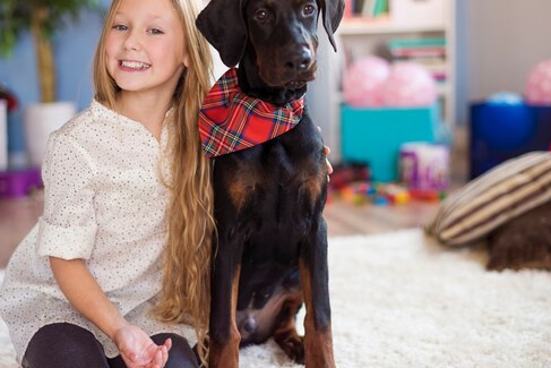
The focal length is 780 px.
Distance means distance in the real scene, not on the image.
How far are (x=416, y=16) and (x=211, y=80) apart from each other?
143 inches

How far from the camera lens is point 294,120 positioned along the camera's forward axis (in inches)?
59.6

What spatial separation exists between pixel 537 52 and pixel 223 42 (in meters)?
3.66

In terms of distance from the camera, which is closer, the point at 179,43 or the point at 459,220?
the point at 179,43

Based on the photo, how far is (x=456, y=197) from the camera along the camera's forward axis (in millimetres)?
2889

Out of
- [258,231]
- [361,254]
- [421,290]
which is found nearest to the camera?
[258,231]

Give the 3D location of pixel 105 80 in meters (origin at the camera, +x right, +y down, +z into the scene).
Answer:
(-0.35, -0.21, 1.61)

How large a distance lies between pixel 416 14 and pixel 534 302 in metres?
3.25

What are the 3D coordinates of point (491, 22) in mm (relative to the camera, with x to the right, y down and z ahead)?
(1454, -1088, 5245)

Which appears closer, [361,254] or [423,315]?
[423,315]

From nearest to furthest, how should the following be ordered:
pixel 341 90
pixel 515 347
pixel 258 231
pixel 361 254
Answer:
pixel 258 231 → pixel 515 347 → pixel 361 254 → pixel 341 90

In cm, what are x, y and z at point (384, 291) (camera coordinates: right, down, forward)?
(33, 33, 237)

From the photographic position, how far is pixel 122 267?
162 centimetres

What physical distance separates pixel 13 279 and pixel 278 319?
0.63m

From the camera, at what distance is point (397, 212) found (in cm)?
375

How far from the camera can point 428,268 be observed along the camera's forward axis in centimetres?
259

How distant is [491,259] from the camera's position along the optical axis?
256 centimetres

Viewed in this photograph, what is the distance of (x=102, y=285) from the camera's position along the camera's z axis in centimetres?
161

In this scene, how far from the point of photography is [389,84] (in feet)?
14.7

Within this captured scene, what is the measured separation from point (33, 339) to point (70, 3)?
3650 mm

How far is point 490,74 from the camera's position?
17.4 feet

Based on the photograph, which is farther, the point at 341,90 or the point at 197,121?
the point at 341,90

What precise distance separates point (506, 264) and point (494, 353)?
0.75 m
